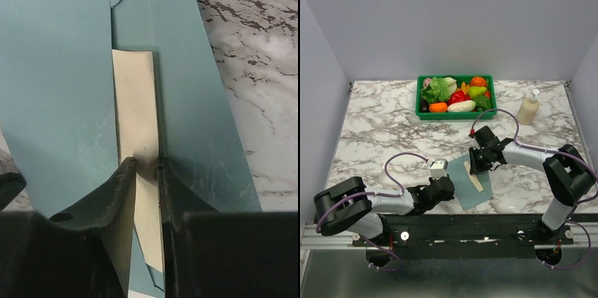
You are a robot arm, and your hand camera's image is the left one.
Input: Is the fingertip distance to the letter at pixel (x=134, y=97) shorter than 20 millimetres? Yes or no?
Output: no
